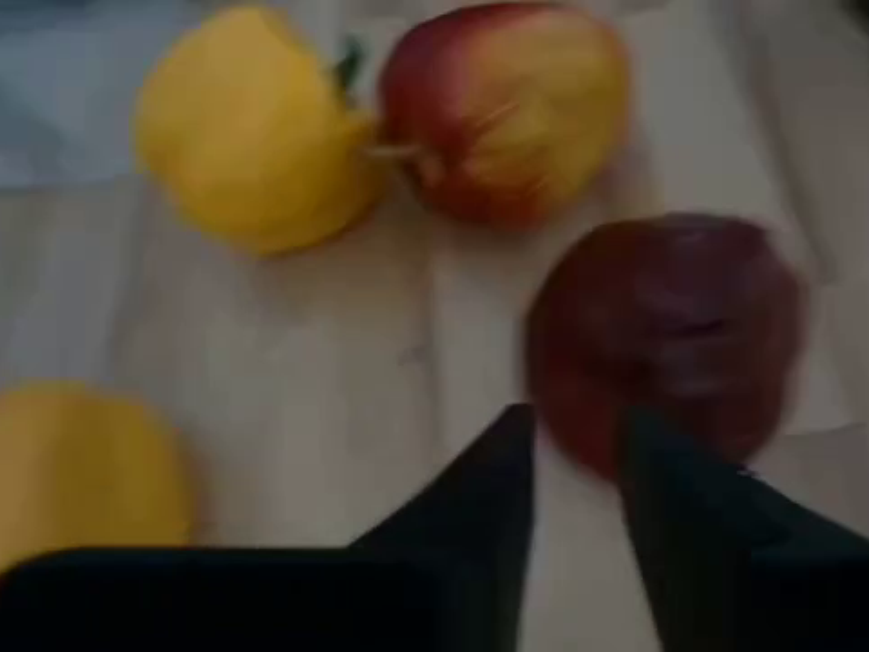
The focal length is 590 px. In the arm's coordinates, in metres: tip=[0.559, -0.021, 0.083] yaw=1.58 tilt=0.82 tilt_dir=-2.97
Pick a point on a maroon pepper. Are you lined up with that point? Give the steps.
Maroon pepper: pixel (667, 345)
Spot straight below the gripper: (595, 478)
Gap right in the image: about 0.018 m
Gap up in the image: about 0.022 m
Image right, in the arm's axes = (cos(yaw), sin(yaw)) = (cos(1.58), sin(1.58)) = (-0.009, 1.000)
Image up, in the arm's axes = (-sin(yaw), cos(yaw)) = (-1.000, -0.009)
Move = gap right * image right + gap up * image up = 0.018 * (-0.009, 1.000) + 0.022 * (-1.000, -0.009) = (-0.022, 0.018) m
New position = tip + move = (0.559, -0.021) + (-0.022, 0.018) = (0.537, -0.003) m
Length of the move = sqrt((-0.022)^2 + 0.018^2) = 0.028 m
Lined up (within 0.02 m)? 0.028 >= 0.02, so no
